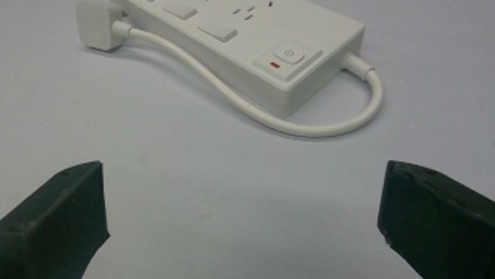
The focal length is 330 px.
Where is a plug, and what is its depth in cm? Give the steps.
Position in the image: (98, 14)
Edges: (100, 2), (100, 49)
Span in pixels = 49 − 2 = 47 px
Actual span ≈ 3.6 cm
Distance = focal length × actual span ÷ span in pixels = 330 × 3.6 ÷ 47 = 25.3 cm
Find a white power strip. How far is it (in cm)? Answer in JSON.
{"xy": [274, 44], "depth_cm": 22.0}
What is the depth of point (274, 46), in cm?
21.9
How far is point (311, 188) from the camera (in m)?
0.18
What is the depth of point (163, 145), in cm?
21.3
